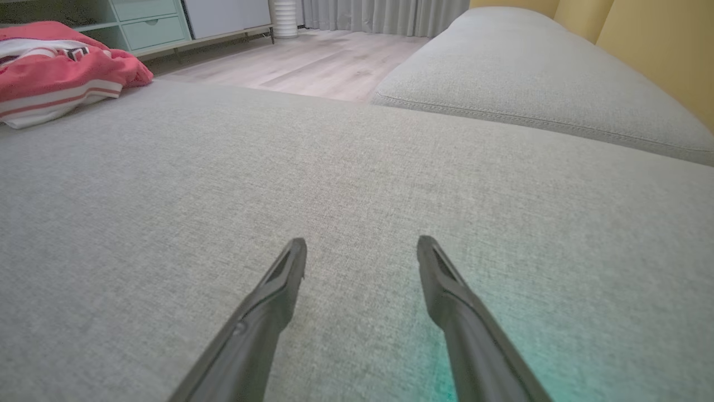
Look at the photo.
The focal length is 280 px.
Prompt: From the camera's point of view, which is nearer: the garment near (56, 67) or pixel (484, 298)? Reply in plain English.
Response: Pixel (484, 298) is nearer the lens.

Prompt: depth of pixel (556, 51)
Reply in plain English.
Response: That's 607 mm.

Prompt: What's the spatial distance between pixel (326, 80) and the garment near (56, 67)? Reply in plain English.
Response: 1614 mm

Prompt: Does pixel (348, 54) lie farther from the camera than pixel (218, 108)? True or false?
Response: True.

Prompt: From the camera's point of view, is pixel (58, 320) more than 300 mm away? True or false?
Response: False.

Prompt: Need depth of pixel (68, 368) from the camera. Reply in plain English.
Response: Depth: 91 mm.

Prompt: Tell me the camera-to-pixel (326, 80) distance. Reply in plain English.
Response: Looks like 1688 mm.

